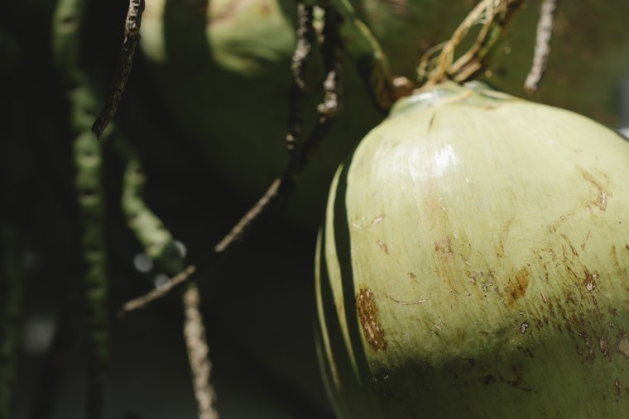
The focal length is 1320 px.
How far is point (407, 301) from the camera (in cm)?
52.2
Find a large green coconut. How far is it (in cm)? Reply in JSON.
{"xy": [525, 275], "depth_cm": 51.5}
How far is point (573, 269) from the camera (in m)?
0.52
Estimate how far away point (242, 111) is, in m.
0.70
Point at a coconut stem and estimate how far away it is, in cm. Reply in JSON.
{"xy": [289, 172], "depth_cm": 58.1}
